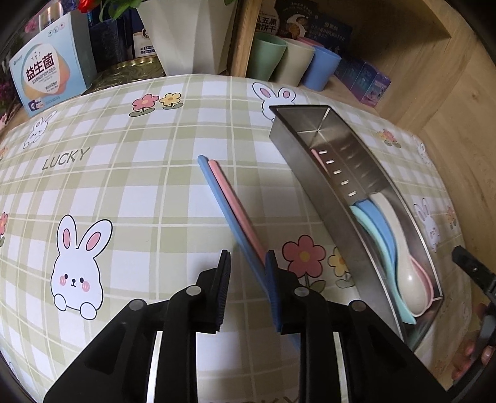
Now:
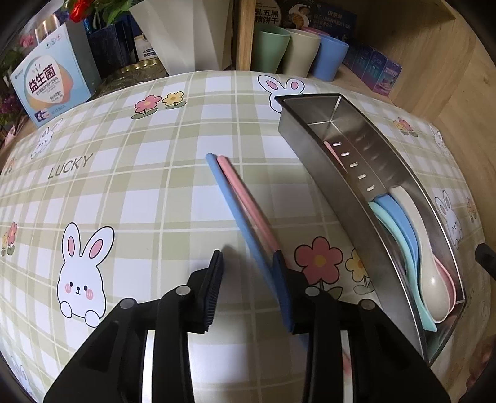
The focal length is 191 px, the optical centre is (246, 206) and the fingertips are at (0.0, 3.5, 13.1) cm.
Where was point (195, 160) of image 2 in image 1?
[192, 160]
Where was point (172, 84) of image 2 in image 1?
[169, 85]
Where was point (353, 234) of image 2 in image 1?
[336, 234]
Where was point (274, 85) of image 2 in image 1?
[267, 93]
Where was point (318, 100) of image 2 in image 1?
[308, 111]
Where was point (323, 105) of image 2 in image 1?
[312, 116]
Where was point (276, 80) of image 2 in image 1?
[270, 88]
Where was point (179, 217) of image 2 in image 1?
[176, 212]
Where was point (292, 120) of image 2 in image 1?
[284, 128]
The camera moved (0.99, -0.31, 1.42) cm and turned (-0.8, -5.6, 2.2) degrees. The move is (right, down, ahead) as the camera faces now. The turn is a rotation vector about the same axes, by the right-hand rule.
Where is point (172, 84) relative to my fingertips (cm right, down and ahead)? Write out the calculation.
In image 1: (169, 85)
Lens distortion: too large to triangulate
Depth by eye ≈ 23.2 cm
Right of the camera ≈ -11.4 cm
Down from the camera ≈ -18.6 cm
From the fingertips = (right, down, depth) − fingertips = (-11.4, -18.6, 23.2) − (0.0, 3.5, 13.1) = (-11.4, -22.1, 10.1) cm
Would closing now pinch that exact spot? no
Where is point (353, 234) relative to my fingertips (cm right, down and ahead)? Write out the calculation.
In image 1: (336, 234)
Lens distortion: too large to triangulate
Depth by eye ≈ 13.6 cm
Right of the camera ≈ 8.7 cm
Down from the camera ≈ 2.3 cm
From the fingertips = (right, down, depth) − fingertips = (8.7, 2.3, 13.6) − (0.0, 3.5, 13.1) = (8.7, -1.2, 0.5) cm
Would closing now pinch that exact spot? no
